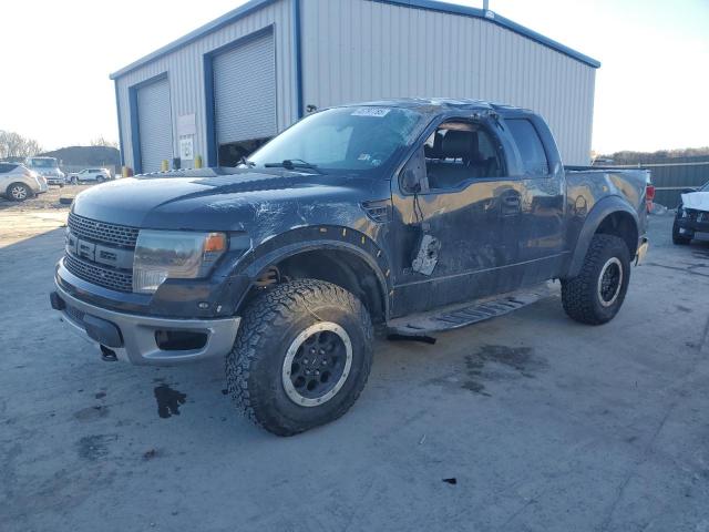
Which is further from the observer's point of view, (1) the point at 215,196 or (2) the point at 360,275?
(2) the point at 360,275

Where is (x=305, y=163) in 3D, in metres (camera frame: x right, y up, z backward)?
(-0.36, 0.75, -4.07)

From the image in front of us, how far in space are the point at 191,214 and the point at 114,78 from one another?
1743 centimetres

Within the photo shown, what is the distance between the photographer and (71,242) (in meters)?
3.55

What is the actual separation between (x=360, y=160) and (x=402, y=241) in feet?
2.12

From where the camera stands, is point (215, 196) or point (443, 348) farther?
point (443, 348)

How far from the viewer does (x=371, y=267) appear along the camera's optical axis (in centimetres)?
350

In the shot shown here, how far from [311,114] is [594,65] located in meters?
13.3

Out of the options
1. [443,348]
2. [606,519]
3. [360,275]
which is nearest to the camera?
[606,519]

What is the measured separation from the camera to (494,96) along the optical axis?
12844mm

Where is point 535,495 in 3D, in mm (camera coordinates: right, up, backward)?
(882, -1119, -2709)

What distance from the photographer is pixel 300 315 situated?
3133 millimetres

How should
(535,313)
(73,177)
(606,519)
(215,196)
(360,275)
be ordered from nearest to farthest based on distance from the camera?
(606,519), (215,196), (360,275), (535,313), (73,177)

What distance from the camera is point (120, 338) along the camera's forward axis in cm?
297

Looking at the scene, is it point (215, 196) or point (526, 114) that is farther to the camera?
point (526, 114)

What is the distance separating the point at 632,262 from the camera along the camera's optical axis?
19.8 feet

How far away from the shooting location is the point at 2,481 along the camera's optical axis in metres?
2.79

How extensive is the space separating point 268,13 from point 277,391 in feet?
30.5

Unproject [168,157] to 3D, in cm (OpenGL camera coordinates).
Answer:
(-534, 311, -1600)

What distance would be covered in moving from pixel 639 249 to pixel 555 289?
996 mm

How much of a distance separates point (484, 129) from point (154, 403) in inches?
126

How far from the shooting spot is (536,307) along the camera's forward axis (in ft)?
20.6

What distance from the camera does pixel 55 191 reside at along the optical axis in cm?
3247
